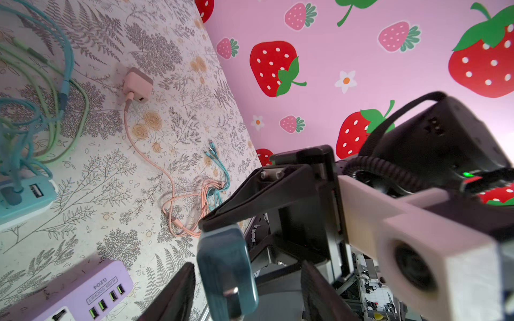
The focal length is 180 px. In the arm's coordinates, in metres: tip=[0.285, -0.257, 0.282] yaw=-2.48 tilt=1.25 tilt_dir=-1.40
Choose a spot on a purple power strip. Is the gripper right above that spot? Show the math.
Purple power strip: pixel (84, 302)
Spot straight below the gripper: (250, 268)
Error right in the picture ≈ 0.009 m (as if seen from straight overhead; perspective puts the point's pixel left of the landing spot)
Error up in the picture ≈ -0.029 m
Picture right, in the arm's axes = (cos(yaw), sin(yaw)) = (cos(-2.48), sin(-2.48)) = (-0.789, -0.614)
Picture up, in the arm's axes = (-sin(yaw), cos(yaw)) = (0.614, -0.789)
Move = error right × picture right + error up × picture up = 0.009 × (-0.789, -0.614) + (-0.029) × (0.614, -0.789) = (-0.025, 0.017) m
New position = tip + move = (0.285, -0.257) + (-0.025, 0.017) = (0.260, -0.240) m
Distance to move = √((-0.025)² + 0.017²) = 0.030 m
Lined up (within 0.02 m)? 0.030 ≥ 0.02, so no
